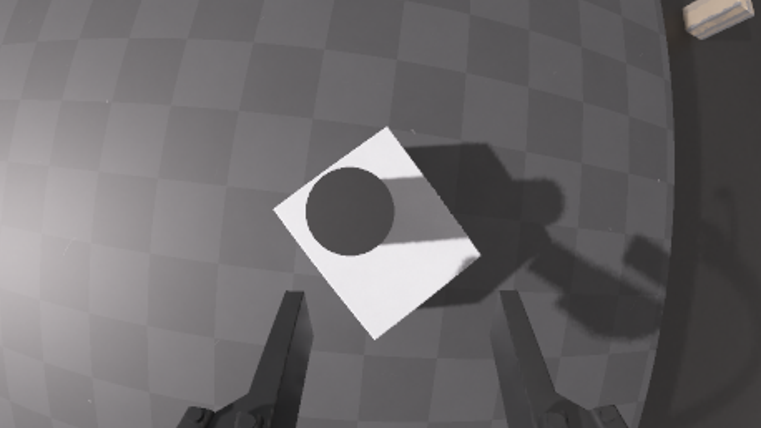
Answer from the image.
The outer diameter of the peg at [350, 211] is 1.3 in.
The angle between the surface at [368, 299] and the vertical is 90°.
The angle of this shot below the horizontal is 83°.
